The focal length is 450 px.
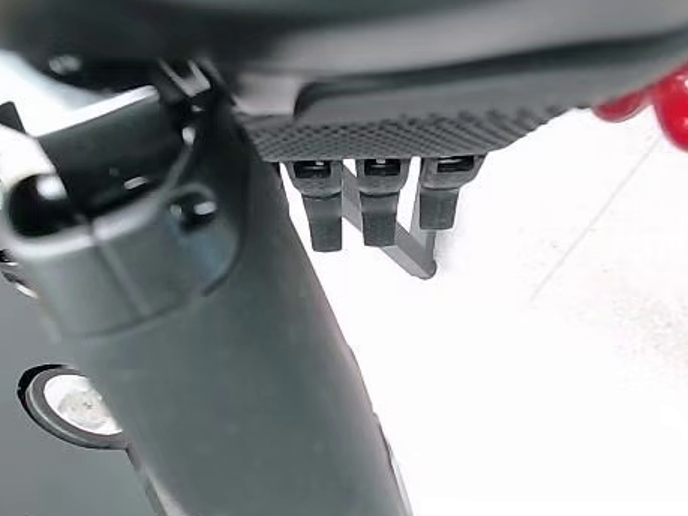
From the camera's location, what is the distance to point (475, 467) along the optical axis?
0.474m

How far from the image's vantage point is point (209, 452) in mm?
61

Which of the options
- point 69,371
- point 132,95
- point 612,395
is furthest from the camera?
point 69,371

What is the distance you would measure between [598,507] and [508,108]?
478mm

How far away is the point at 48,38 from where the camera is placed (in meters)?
0.047

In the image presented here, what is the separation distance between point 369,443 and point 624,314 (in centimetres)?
47.3

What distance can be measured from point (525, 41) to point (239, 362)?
51 millimetres

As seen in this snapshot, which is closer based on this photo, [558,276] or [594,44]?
[594,44]

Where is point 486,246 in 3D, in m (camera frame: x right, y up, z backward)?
(0.173, 0.013, -0.562)

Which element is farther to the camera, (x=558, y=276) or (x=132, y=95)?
(x=558, y=276)

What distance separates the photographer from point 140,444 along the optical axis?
2.43 inches

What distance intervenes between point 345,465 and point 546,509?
45.6 centimetres

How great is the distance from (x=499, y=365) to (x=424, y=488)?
160mm

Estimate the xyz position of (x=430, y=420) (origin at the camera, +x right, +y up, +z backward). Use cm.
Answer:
(10.0, -18.8, -51.5)

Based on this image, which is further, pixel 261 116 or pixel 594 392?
pixel 594 392

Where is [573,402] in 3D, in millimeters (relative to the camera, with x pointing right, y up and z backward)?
(229, -146, -455)

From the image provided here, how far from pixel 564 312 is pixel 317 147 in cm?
47.7

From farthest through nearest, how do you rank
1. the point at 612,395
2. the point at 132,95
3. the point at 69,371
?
1. the point at 69,371
2. the point at 612,395
3. the point at 132,95

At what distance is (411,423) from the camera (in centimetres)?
52.4

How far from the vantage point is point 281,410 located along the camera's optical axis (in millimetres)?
65

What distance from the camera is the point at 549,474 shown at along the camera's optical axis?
44.1 cm

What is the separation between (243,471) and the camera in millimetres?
64

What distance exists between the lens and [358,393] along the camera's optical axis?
0.079 metres
